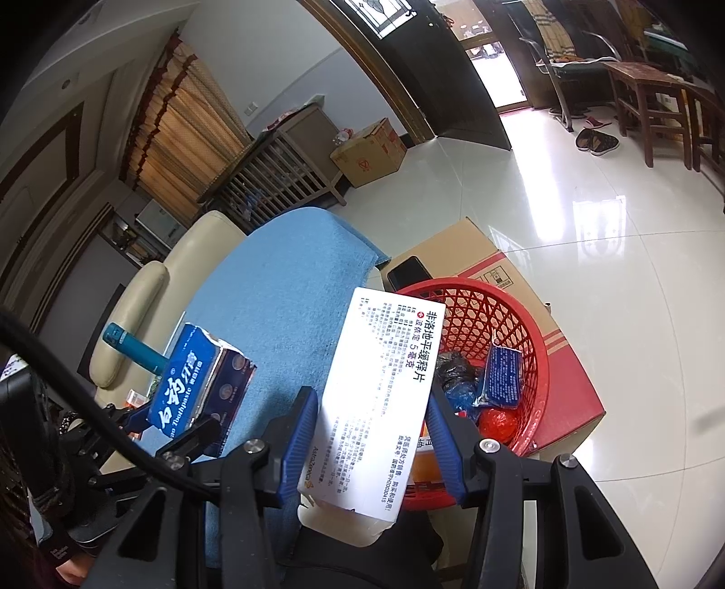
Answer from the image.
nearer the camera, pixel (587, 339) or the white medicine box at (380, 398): the white medicine box at (380, 398)
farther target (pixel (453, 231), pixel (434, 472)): pixel (453, 231)
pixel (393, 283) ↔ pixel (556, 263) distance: 27.5 inches
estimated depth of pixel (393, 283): 21.2 inches
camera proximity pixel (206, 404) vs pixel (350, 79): pixel (206, 404)
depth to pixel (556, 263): 32.2 inches
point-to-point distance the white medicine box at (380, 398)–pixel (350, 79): 100.6 inches
